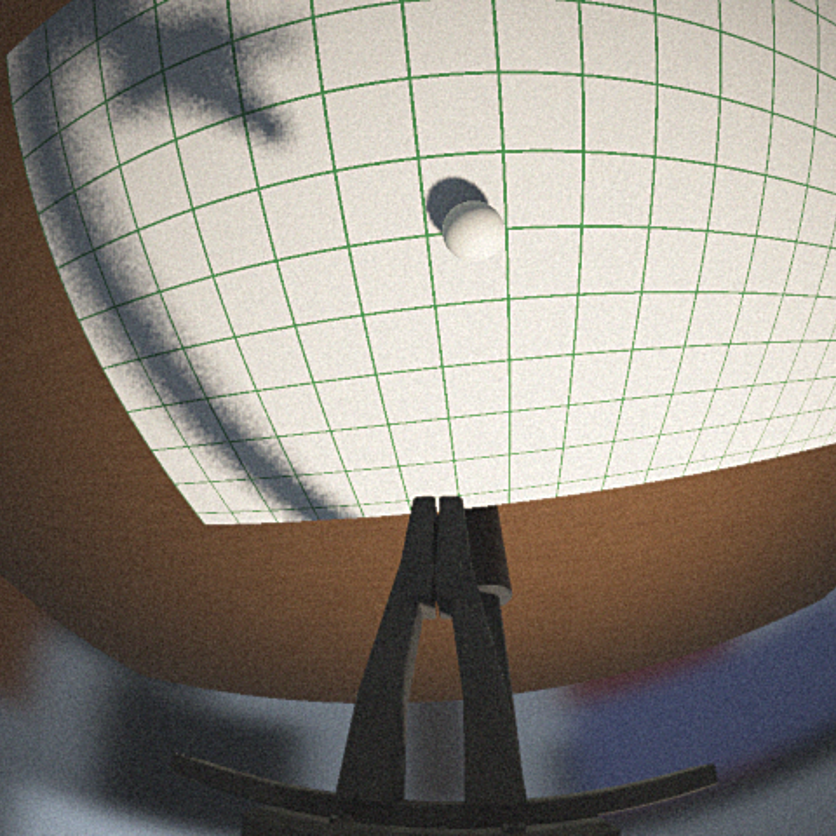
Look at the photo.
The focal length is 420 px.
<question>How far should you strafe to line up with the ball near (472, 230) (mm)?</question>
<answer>15 to the right</answer>
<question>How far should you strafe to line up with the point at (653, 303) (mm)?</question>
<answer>166 to the right</answer>
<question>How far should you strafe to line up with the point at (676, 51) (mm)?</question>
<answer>154 to the right</answer>
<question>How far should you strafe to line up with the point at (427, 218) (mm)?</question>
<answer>14 to the left</answer>
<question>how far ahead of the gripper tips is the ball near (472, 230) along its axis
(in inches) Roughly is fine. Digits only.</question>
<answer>6</answer>
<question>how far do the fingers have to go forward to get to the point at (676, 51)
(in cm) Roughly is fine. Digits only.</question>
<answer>22</answer>
